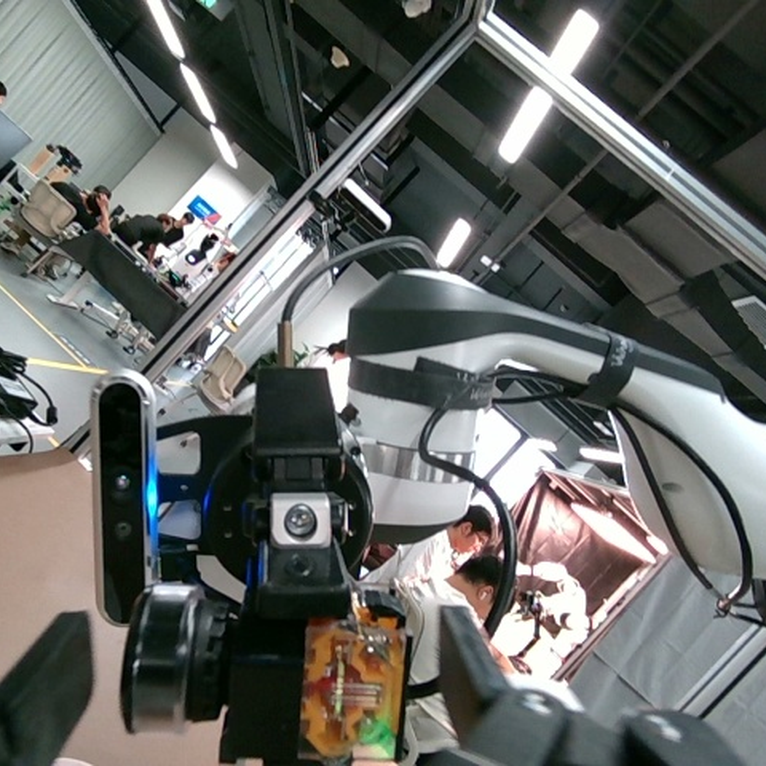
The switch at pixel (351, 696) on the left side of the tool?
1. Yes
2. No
2. No
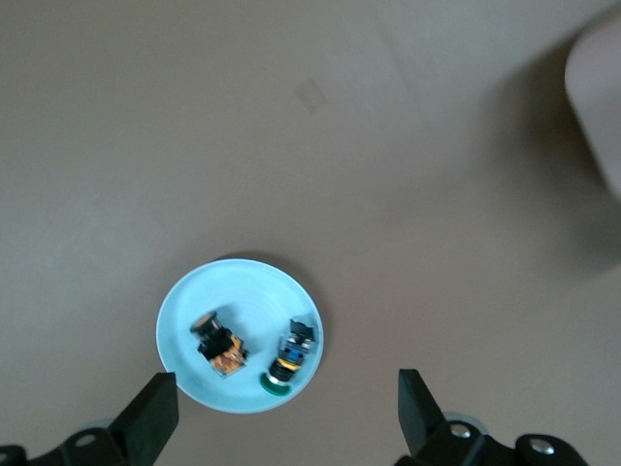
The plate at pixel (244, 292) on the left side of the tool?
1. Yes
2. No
1. Yes
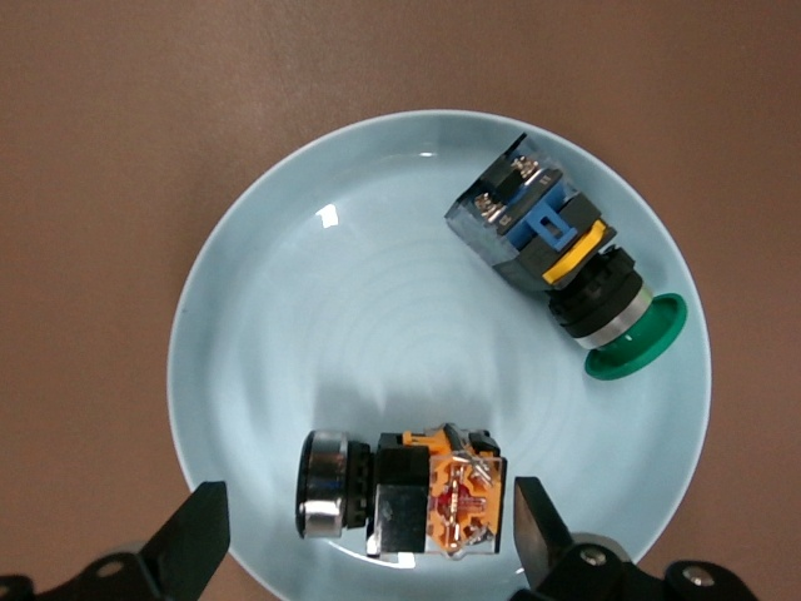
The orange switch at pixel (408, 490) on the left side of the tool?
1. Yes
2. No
2. No
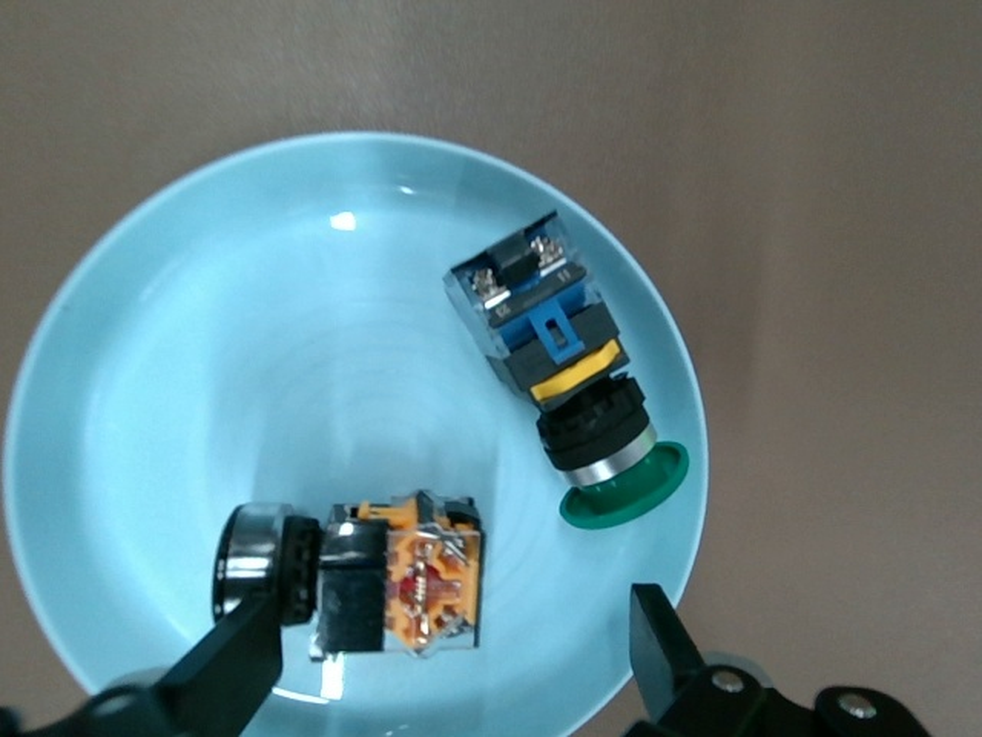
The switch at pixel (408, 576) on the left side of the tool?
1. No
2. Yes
2. Yes
